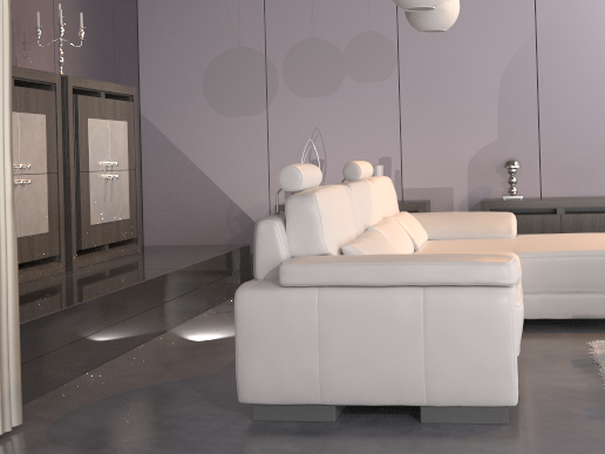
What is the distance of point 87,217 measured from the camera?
19.6ft

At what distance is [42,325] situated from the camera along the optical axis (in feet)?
13.4

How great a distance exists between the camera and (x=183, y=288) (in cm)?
577

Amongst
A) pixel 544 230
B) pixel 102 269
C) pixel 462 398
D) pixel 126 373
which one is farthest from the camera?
pixel 544 230

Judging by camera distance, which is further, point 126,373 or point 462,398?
point 126,373

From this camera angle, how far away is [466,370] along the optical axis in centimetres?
337

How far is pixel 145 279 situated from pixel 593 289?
220 cm

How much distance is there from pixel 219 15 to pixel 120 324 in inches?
141

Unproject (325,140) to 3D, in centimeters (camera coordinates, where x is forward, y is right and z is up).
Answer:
(769, 17, 65)

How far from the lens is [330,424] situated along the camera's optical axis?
3480 mm

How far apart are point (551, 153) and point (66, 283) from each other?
376 cm

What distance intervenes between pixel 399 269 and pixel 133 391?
4.23ft

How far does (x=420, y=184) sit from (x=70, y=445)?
4.63 m

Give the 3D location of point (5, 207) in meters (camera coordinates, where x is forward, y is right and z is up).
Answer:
(3.43, -0.97, 0.07)

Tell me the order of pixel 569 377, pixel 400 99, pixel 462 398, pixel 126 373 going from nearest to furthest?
pixel 462 398 < pixel 569 377 < pixel 126 373 < pixel 400 99

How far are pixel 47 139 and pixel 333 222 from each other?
221 centimetres

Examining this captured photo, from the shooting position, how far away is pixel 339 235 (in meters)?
3.91

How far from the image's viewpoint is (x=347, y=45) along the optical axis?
761 cm

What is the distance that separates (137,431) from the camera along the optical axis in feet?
11.4

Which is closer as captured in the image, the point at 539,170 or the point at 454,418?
the point at 454,418

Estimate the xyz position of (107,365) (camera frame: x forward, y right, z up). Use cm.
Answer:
(462, -85, -60)

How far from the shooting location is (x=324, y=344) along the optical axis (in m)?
3.46

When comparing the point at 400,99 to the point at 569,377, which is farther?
the point at 400,99
